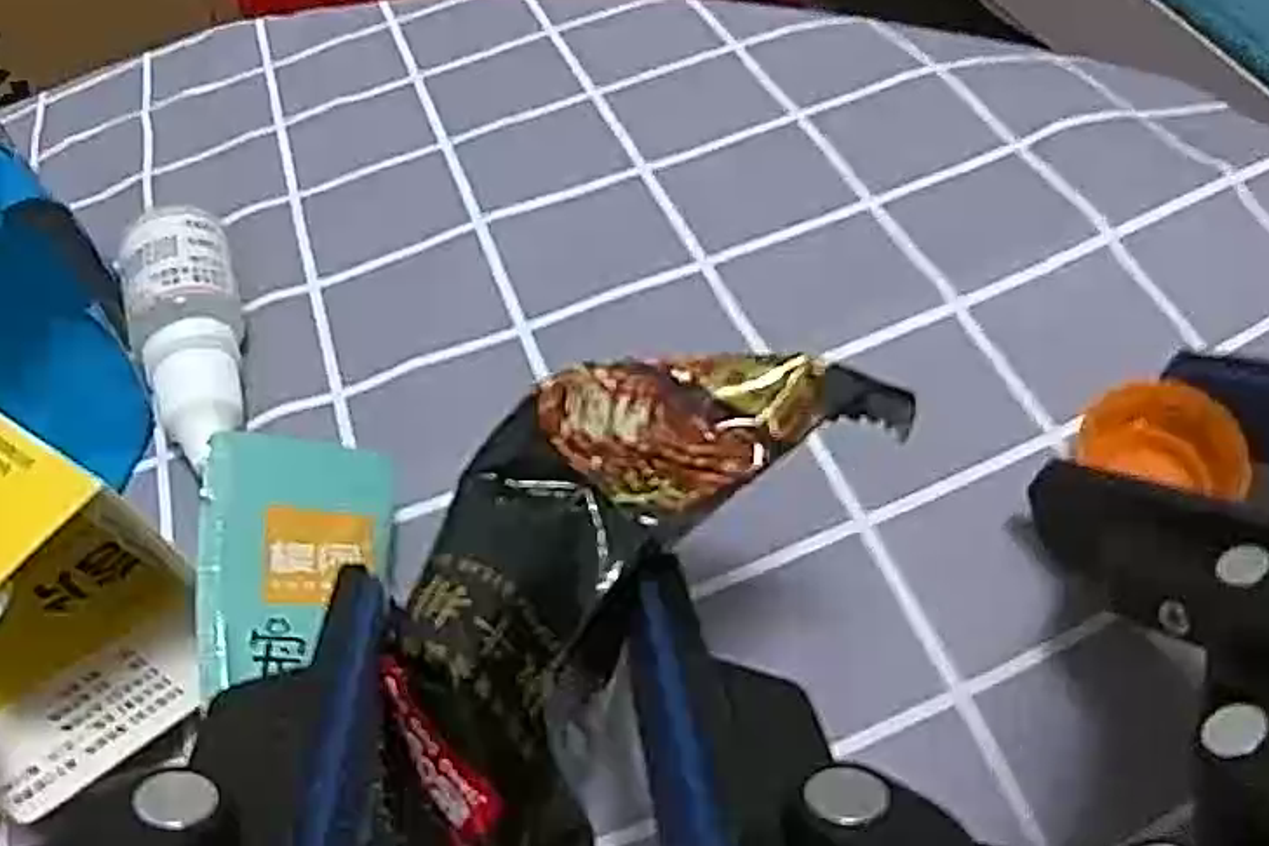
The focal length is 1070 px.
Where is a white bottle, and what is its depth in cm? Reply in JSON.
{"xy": [180, 295], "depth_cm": 20.6}
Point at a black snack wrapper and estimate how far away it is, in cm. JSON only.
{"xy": [580, 554], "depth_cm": 11.6}
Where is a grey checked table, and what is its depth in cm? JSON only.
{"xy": [665, 204], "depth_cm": 22.5}
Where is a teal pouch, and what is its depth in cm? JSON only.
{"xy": [282, 554], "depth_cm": 15.6}
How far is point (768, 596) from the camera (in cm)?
16.0
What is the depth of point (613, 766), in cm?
14.5
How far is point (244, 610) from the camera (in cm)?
14.8
